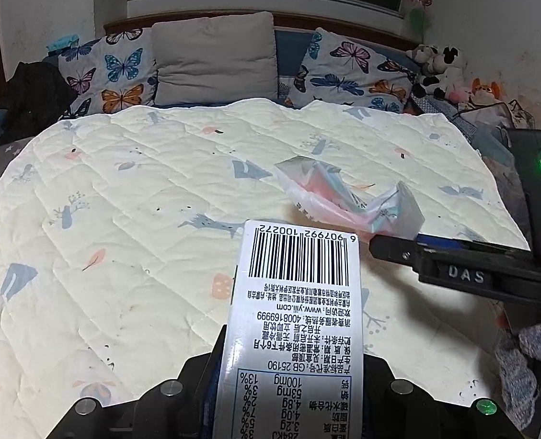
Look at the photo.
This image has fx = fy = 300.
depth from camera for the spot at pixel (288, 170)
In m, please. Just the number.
0.225
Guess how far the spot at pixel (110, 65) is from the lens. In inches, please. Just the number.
45.9
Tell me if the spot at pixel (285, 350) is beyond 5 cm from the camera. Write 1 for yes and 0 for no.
1
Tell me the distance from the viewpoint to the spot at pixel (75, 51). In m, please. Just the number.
1.110
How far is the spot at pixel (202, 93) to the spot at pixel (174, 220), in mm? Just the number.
1209
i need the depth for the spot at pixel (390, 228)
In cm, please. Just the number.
19.9
